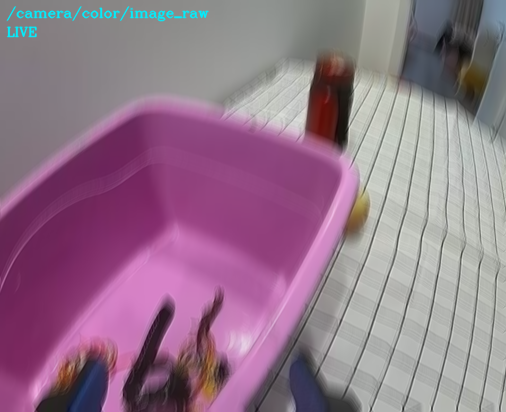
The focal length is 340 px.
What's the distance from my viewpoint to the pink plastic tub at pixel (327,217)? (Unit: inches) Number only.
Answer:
9.2
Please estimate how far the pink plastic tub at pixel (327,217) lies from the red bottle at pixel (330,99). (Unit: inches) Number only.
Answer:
13.3
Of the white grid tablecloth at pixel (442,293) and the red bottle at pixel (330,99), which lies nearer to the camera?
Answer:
white grid tablecloth
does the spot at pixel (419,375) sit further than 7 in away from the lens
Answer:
Yes.
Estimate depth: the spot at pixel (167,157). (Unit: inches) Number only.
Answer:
15.0
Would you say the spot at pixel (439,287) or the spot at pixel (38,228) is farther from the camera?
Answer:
spot at pixel (439,287)
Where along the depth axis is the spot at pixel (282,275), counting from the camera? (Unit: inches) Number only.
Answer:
15.8
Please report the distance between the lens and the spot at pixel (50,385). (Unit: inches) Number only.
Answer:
11.2
